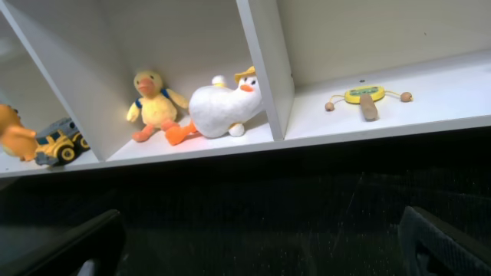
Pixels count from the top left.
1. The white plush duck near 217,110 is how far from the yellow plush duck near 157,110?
Approximately 17.9 cm
